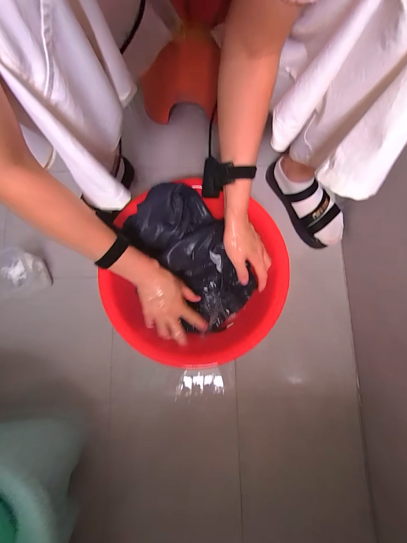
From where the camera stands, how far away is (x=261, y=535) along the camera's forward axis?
51.9cm

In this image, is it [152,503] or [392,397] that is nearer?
[392,397]

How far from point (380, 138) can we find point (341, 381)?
0.525 m

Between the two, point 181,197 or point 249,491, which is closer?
point 181,197

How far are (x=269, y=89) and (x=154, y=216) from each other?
27.0 centimetres

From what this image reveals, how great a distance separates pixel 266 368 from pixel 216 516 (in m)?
0.375

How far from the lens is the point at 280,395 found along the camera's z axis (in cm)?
62.9

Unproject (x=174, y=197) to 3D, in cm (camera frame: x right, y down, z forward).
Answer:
(-5.9, -15.1, 45.5)

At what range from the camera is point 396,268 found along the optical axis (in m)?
0.443

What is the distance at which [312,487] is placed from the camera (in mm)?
511

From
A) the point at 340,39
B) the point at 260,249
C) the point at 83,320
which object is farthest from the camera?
the point at 83,320

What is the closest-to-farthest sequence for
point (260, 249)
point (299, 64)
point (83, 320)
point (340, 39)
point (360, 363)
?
1. point (340, 39)
2. point (299, 64)
3. point (260, 249)
4. point (360, 363)
5. point (83, 320)

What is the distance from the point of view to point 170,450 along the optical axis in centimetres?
63.4

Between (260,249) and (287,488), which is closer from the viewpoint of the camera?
(260,249)

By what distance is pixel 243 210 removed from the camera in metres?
0.387

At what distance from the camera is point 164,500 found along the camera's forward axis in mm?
573

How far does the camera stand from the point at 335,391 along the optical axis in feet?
1.774

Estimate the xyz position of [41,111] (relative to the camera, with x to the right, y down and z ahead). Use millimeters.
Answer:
(-156, -155, 216)

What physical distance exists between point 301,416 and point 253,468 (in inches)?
7.32

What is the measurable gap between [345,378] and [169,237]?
20.77 inches

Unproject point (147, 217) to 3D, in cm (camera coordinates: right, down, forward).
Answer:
(-10.8, -10.5, 43.3)

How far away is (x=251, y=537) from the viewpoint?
0.524m

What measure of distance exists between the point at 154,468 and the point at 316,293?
0.644 meters
